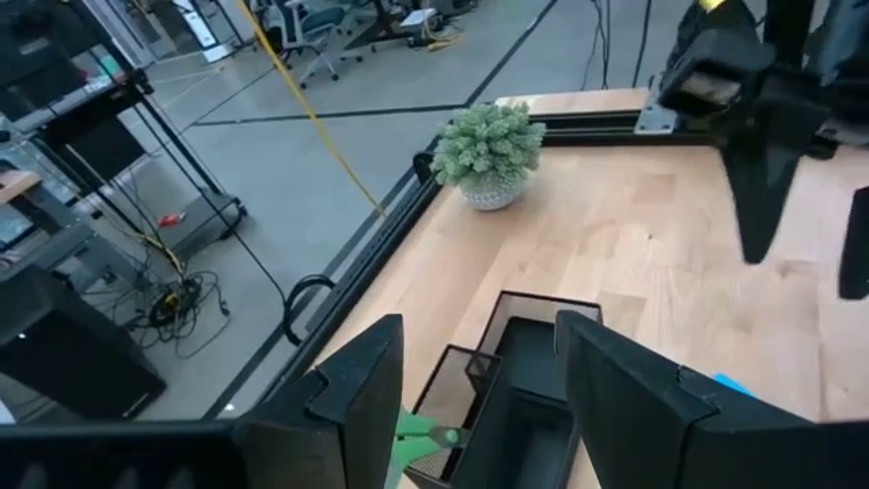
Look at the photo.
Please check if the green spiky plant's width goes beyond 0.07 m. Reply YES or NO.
YES
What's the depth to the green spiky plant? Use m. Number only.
0.571
